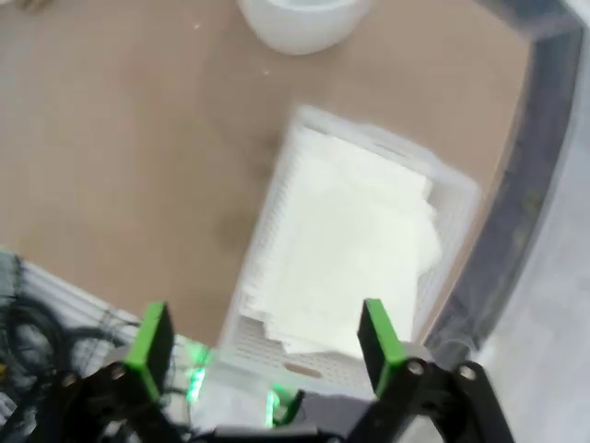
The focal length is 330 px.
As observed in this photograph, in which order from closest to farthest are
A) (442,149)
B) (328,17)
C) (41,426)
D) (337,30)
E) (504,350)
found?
(41,426) → (328,17) → (337,30) → (442,149) → (504,350)

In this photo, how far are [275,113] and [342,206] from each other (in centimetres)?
13.3

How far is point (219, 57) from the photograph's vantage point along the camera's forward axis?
13.84 inches

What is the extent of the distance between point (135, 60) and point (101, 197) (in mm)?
179

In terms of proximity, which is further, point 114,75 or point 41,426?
point 114,75

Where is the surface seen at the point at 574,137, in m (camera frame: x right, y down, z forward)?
(1.472, -0.483, 1.273)

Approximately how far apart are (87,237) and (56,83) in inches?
8.56

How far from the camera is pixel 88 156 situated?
36.6 cm

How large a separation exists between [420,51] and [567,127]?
5.347 ft

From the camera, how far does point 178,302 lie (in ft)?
1.366

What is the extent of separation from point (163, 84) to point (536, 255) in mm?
1676

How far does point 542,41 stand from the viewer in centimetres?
119.6

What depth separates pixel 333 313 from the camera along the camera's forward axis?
16.15 inches

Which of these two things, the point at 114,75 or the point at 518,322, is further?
the point at 518,322

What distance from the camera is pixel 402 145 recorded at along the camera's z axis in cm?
32.1

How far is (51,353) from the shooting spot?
550 mm

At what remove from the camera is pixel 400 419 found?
2.94 inches

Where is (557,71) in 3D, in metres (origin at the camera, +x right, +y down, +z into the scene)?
(1.395, -0.842, 1.240)

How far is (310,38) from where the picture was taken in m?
0.298

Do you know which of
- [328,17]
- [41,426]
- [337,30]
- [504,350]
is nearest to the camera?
[41,426]

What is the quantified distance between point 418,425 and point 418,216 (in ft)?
5.265

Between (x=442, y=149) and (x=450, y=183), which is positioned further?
(x=442, y=149)

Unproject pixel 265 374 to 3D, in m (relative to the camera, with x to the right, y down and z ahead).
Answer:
(-0.036, 0.170, 0.368)
